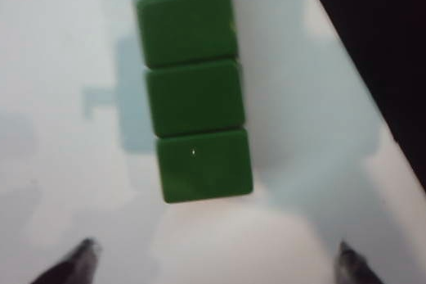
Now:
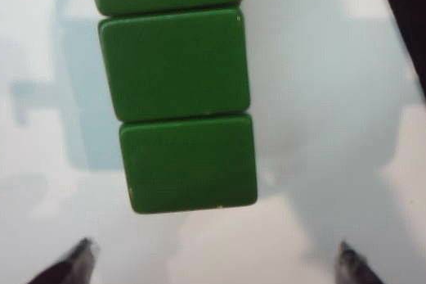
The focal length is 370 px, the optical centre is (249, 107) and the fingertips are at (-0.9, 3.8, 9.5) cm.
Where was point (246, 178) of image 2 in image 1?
[243, 174]
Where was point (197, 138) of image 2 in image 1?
[207, 146]
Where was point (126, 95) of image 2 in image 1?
[160, 118]
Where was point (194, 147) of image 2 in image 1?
[205, 153]
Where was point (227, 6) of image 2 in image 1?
[228, 58]
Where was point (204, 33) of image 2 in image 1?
[212, 75]
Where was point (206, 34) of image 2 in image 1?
[214, 76]
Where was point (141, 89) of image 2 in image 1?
[170, 114]
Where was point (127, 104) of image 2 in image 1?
[161, 124]
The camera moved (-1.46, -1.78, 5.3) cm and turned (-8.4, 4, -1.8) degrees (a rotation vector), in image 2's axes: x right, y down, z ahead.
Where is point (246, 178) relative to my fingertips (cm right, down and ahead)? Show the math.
Same point in image 1: (243, 174)
Lens distortion: small
Corrected for the turn = (243, 174) rotated by (8.4, -4, 1.8) degrees = (216, 119)
Parallax in y = 119 - 178 = -59 px
Pixels from centre = 119 - 107 = 12 px
Depth = (focal length · move down - pixels from centre · move ahead) / parallax = (370 · (-1.78) - 12 · 5.3) / (-59) = (-658.6 - 63.6) / (-59) = -722.2 / (-59) = 12.2 cm
Right of the camera = (x - centre x) · depth / focal length = (246 - 249) · 12.2 / 370 = -0.1 cm
Down from the camera = (y - centre y) · depth / focal length = (178 - 107) · 12.2 / 370 = 2.3 cm
Offset = (right, down, depth) - fingertips = (-0.1, 2.3, 12.2) - (-0.9, 3.8, 9.5) = (0.8, -1.5, 2.7) cm
Is that point where the fingertips would close? no
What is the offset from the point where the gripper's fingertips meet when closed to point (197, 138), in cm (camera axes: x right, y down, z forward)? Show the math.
Same point in image 1: (207, 146)
Lens distortion: small
Corrected for the turn = (207, 146) rotated by (8.4, -4, 1.8) degrees = (180, 90)
Parallax in y = 90 - 138 = -48 px
Pixels from centre = 90 - 107 = -17 px
Depth = (focal length · move down - pixels from centre · move ahead) / parallax = (370 · (-1.78) - (-17) · 5.3) / (-48) = (-658.6 - (-90.1)) / (-48) = -568.5 / (-48) = 11.8 cm
Right of the camera = (x - centre x) · depth / focal length = (197 - 249) · 11.8 / 370 = -1.7 cm
Down from the camera = (y - centre y) · depth / focal length = (138 - 107) · 11.8 / 370 = 1.0 cm
Offset = (right, down, depth) - fingertips = (-1.7, 1.0, 11.8) - (-0.9, 3.8, 9.5) = (-0.8, -2.8, 2.3) cm
Is that point where the fingertips would close? no
